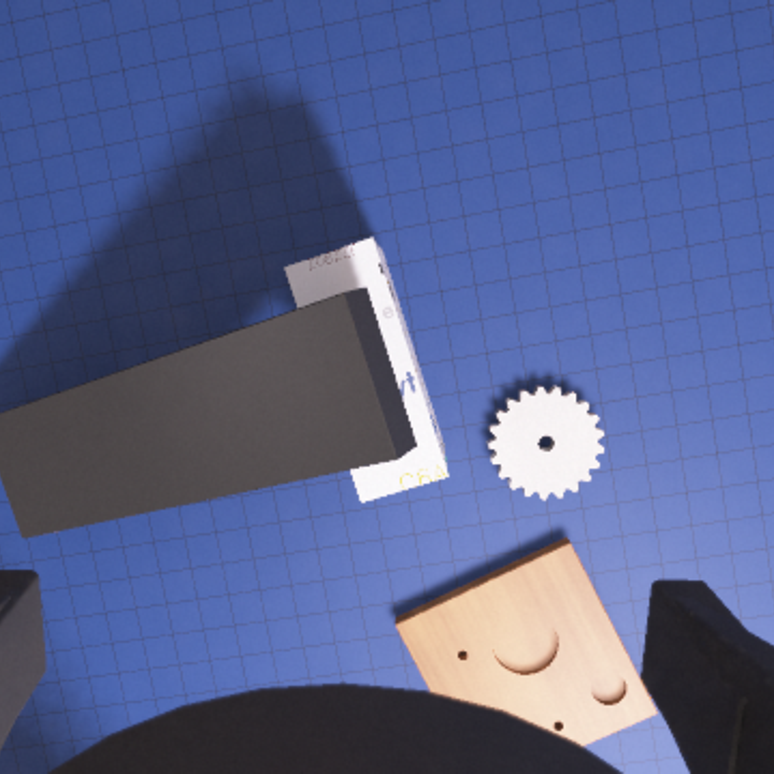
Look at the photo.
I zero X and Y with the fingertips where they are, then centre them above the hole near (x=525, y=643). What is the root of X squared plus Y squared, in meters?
0.110 m.
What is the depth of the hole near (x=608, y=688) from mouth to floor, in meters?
0.003 m.
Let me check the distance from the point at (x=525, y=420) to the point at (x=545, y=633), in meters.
0.094 m.
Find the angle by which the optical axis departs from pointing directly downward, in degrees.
7°.
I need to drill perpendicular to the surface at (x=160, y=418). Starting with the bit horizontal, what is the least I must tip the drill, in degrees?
65°.
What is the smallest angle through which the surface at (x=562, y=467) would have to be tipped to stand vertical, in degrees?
90°.
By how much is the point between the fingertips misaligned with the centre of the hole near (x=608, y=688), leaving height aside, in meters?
0.146 m.
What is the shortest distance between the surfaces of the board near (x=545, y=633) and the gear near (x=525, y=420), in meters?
0.020 m.
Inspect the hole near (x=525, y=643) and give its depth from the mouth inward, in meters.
0.003 m.
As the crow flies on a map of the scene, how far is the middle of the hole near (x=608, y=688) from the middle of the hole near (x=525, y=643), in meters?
0.041 m.
